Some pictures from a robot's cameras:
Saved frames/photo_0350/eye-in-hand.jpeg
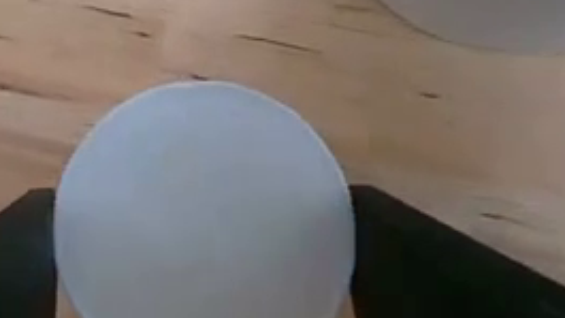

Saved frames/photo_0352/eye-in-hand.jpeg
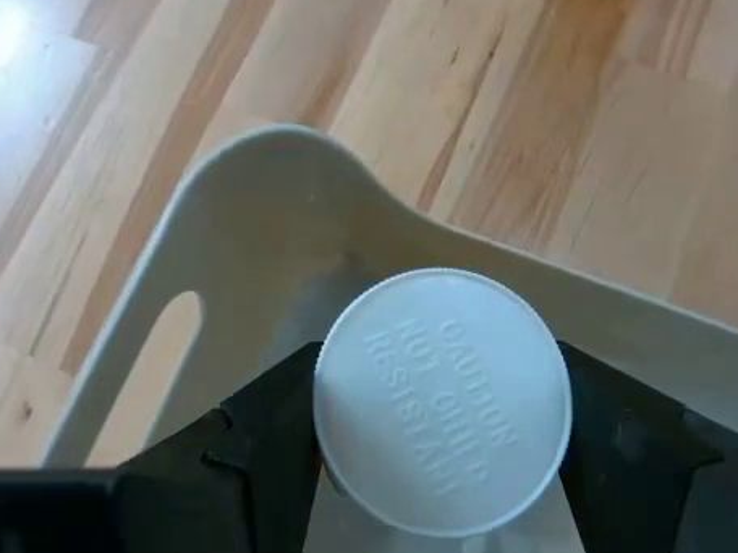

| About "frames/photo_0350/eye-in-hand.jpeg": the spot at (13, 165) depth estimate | 17 centimeters. |
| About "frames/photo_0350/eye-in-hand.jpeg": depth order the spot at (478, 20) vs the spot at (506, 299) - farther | The spot at (478, 20). |
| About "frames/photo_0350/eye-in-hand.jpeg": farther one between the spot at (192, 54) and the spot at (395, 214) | The spot at (192, 54). |
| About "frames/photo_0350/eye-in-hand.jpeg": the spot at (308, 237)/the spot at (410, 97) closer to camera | The spot at (308, 237). |
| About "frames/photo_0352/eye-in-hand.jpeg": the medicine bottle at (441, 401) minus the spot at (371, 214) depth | -5 centimeters. |
